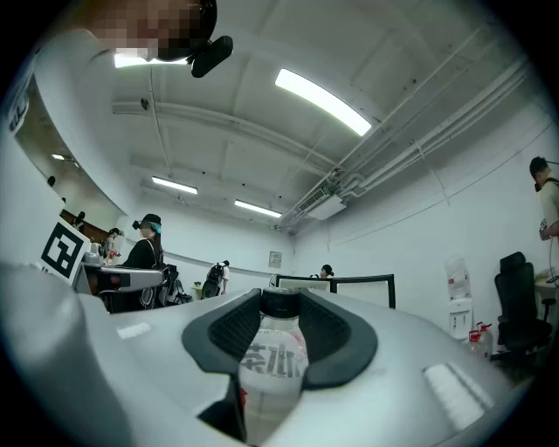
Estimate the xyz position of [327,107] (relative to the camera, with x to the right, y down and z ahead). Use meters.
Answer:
(0.532, -1.266, 1.153)

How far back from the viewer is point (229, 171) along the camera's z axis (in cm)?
303.2

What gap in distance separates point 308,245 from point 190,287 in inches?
153.49

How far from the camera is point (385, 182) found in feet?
7.380

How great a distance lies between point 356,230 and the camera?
2.724m

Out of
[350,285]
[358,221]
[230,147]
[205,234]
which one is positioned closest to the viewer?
[350,285]

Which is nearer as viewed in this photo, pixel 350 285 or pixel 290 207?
pixel 350 285

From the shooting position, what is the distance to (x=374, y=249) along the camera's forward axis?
7.311 feet

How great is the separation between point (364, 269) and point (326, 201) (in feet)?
5.400

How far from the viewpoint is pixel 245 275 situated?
409.4 centimetres

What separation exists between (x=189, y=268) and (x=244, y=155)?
3536mm

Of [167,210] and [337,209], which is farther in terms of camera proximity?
[167,210]

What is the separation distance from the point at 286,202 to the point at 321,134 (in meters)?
2.200

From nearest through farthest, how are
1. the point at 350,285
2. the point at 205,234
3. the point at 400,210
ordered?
the point at 350,285
the point at 400,210
the point at 205,234

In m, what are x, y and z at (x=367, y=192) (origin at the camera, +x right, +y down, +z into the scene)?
(1.980, -0.660, 2.653)

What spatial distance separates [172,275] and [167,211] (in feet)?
6.708

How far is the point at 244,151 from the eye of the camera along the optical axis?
8.337 feet

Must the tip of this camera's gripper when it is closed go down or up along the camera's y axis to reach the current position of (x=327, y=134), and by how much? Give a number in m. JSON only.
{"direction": "up", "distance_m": 1.674}

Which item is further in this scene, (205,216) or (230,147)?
(205,216)

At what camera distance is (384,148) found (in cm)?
207.1

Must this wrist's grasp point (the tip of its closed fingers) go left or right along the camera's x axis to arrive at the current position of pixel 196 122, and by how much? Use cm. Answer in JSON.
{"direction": "left", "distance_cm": 152.8}

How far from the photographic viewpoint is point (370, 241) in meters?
2.348

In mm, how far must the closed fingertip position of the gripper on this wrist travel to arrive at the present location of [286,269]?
4970

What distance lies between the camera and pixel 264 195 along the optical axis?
372.9cm

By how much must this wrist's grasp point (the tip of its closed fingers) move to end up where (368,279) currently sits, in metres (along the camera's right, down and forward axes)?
(0.580, 0.328, 0.621)

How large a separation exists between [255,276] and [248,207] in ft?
7.921

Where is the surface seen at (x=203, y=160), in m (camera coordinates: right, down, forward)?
(-1.830, -1.458, 2.715)
